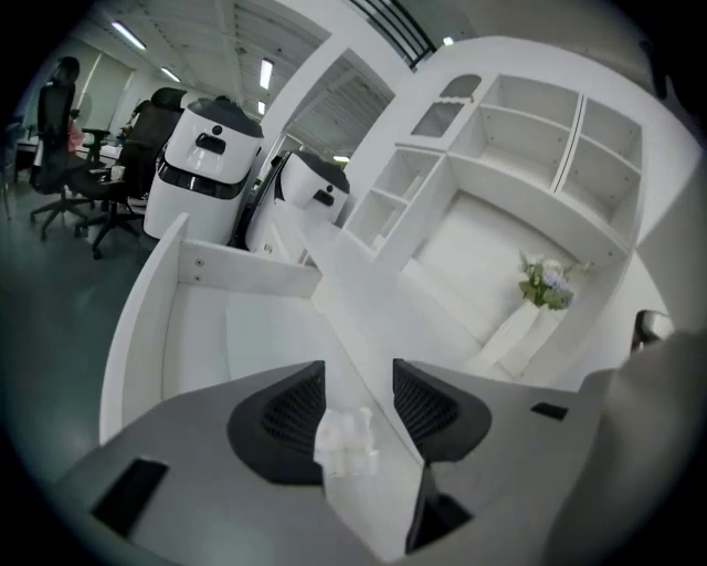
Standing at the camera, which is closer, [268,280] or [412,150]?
[268,280]

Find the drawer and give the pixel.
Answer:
[145,322]

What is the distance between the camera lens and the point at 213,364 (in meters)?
0.156

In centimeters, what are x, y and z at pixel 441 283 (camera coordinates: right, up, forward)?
(37.9, -1.0, 70.1)

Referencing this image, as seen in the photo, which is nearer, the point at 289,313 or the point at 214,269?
the point at 214,269

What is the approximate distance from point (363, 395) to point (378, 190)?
769mm

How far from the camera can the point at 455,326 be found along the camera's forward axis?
54.4 centimetres

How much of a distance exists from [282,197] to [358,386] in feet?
3.828

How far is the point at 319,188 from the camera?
103.4 cm

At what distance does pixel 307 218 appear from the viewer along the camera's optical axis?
0.599 meters

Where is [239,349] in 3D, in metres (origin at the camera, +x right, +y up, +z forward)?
(-0.162, -0.095, 0.193)

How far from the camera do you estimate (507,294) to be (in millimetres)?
540

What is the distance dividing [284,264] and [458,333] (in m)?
0.571

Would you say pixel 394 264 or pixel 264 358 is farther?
pixel 394 264

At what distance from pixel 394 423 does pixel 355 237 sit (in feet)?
2.316

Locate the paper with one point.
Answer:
(345, 442)

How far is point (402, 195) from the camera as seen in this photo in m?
0.858

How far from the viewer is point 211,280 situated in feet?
0.780

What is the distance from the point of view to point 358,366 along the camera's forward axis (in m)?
0.280
